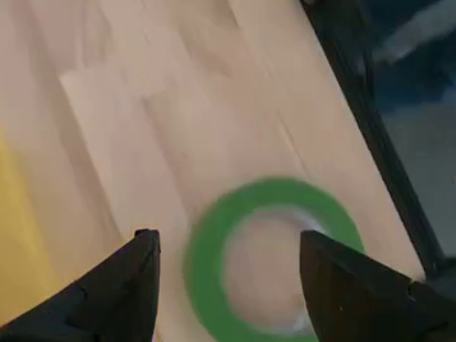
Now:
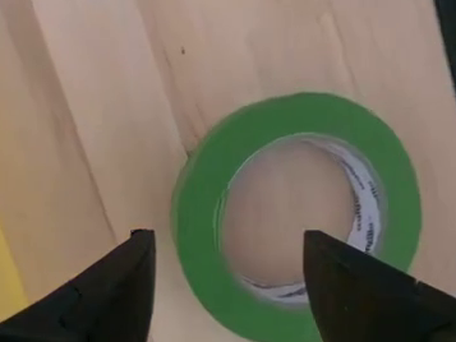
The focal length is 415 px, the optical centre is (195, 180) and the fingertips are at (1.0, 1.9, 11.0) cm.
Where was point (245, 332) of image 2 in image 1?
out of view
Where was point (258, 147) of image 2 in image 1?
[242, 217]
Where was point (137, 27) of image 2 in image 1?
[152, 141]
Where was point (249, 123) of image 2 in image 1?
[233, 201]
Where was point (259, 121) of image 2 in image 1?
[241, 199]
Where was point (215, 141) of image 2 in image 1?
[210, 215]
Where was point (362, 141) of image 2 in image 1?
[314, 207]
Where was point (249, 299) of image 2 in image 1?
[250, 331]
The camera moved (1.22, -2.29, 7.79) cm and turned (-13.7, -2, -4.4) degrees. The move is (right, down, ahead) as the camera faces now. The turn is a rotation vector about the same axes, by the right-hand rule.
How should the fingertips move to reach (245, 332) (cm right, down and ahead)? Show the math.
In image 1: out of view, so can't triangulate
Estimated depth ≈ 19.8 cm
Right of the camera = (x - centre x) × depth / focal length = (245 - 195) × 19.8 / 415 = 2.4 cm
Down from the camera = (y - centre y) × depth / focal length = (332 - 180) × 19.8 / 415 = 7.3 cm
Offset = (right, down, depth) - fingertips = (2.4, 7.3, 19.8) - (1.0, 1.9, 11.0) = (1.4, 5.4, 8.8) cm
Between the fingers? no
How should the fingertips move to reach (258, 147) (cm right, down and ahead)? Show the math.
In image 1: (242, 217)
Lens distortion: small
Corrected for the turn = (242, 217) rotated by (13.7, 2, 4.4) degrees = (258, 121)
Disparity in y = 121 - 147 = -26 px
Pixels from centre = 121 - 180 = -59 px
Depth = (focal length × move down - pixels from centre × move ahead) / disparity = (415 × (-2.29) - (-59) × 7.79) / (-26) = (-950.35 - (-459.61)) / (-26) = -490.74 / (-26) = 18.9 cm
Right of the camera = (x - centre x) × depth / focal length = (258 - 195) × 18.9 / 415 = 2.9 cm
Down from the camera = (y - centre y) × depth / focal length = (147 - 180) × 18.9 / 415 = -1.5 cm
Offset = (right, down, depth) - fingertips = (2.9, -1.5, 18.9) - (1.0, 1.9, 11.0) = (1.9, -3.4, 7.9) cm
Between the fingers? no
